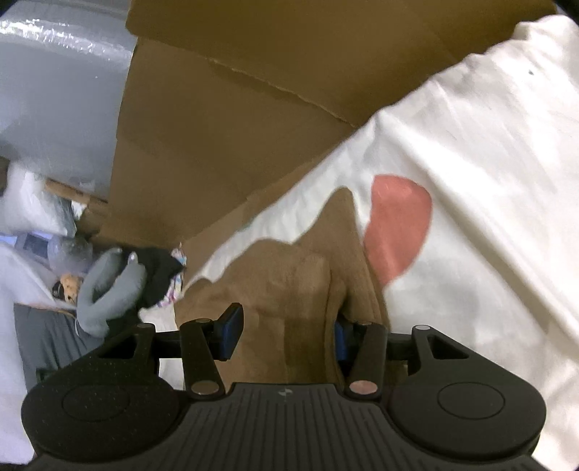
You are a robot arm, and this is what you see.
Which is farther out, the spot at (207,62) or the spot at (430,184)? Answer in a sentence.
Between the spot at (207,62) and the spot at (430,184), the one lying at greater depth is the spot at (207,62).

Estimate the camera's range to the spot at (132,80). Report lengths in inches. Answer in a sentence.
The z-distance from the camera to the spot at (132,80) is 7.5 in.

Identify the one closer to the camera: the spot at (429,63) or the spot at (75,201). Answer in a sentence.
Of the spot at (429,63) and the spot at (75,201), the lower depth value goes to the spot at (429,63).

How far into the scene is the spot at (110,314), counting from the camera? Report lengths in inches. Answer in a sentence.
The depth of the spot at (110,314) is 20.9 in.

